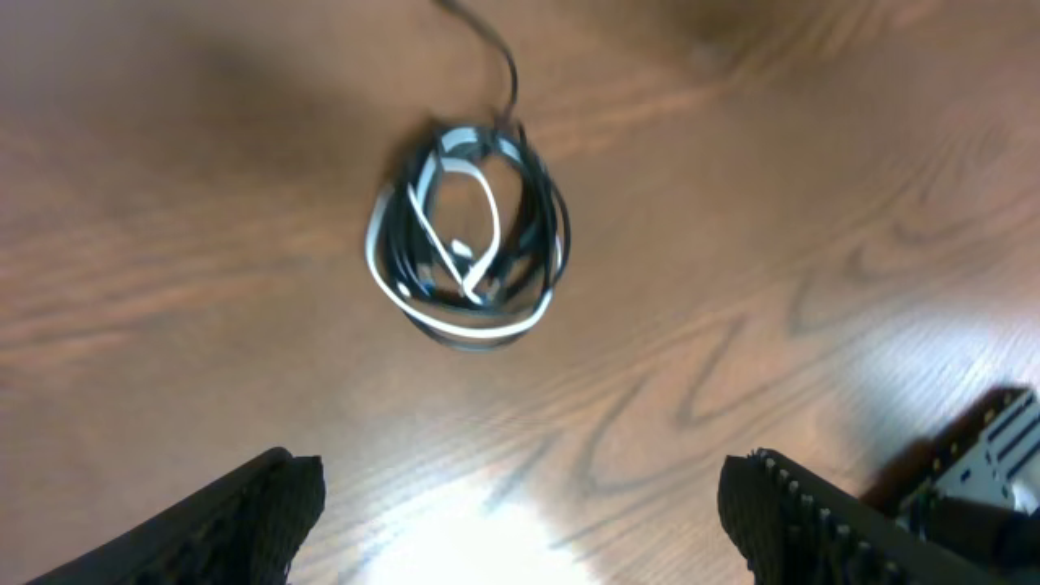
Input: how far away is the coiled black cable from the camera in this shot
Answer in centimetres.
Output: 35.7 cm
